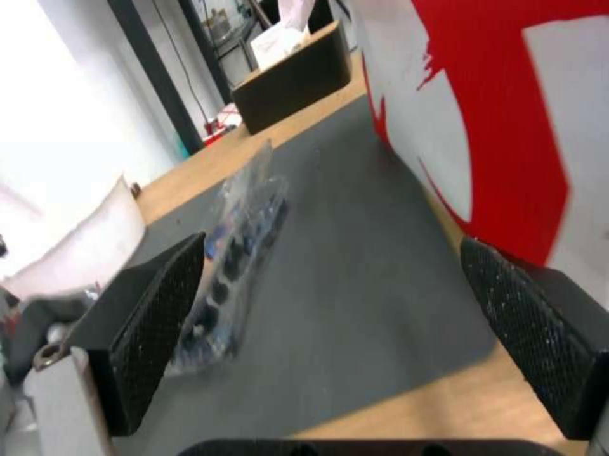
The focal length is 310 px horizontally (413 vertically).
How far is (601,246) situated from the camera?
97mm

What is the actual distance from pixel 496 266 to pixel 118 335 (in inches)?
4.28

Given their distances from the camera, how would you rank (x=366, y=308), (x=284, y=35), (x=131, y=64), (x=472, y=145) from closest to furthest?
(x=472, y=145)
(x=366, y=308)
(x=284, y=35)
(x=131, y=64)

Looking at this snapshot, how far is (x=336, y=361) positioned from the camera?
0.705 feet

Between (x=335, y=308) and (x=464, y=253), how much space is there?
13.8 cm

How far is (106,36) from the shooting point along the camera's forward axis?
2.592 ft

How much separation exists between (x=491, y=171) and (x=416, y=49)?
0.186ft

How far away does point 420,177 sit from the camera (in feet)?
0.794

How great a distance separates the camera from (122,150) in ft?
2.446

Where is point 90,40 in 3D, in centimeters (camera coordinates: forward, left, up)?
(73.4, 52.3, 34.9)

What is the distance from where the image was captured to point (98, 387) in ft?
0.222

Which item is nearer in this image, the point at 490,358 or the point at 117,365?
the point at 117,365

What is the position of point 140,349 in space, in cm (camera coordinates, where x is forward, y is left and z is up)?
(7.6, 4.1, -2.2)

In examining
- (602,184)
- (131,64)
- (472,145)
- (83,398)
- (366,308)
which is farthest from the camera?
(131,64)

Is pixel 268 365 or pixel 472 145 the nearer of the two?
pixel 472 145

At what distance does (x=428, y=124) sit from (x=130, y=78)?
35.87 inches

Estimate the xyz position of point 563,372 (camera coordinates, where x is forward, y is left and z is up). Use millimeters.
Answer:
(73, -62, -26)

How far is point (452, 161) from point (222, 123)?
109.8cm

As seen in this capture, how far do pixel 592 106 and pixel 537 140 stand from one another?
2.3cm

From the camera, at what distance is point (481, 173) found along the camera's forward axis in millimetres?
144

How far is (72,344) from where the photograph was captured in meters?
0.069

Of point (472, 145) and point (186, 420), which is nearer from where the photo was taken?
point (472, 145)

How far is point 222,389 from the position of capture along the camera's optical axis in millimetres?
251
